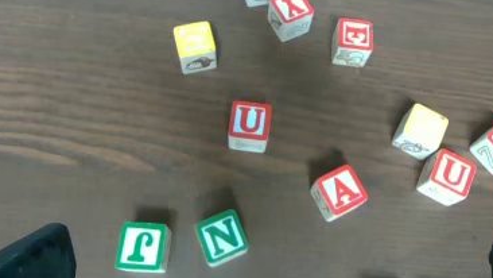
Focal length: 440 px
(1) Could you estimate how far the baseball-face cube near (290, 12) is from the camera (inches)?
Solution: Roughly 15 in.
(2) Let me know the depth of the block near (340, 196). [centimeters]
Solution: Somewhere near 32 cm.
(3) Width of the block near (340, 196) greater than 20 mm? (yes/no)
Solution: yes
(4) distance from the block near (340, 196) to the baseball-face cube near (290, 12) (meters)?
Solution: Roughly 0.16 m in a straight line.
